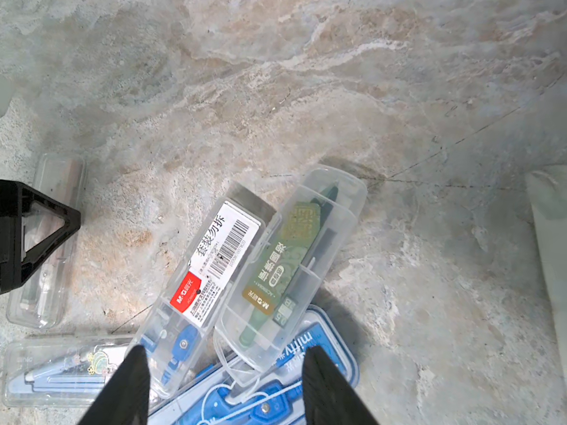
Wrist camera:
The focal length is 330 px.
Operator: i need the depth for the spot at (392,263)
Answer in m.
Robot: Roughly 0.239 m.
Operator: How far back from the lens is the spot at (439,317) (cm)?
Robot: Roughly 23.3 cm.
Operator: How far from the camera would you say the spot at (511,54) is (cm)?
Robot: Roughly 25.1 cm.
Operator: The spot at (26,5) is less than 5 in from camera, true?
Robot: No.
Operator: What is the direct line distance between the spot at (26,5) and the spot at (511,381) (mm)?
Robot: Roughly 512 mm.
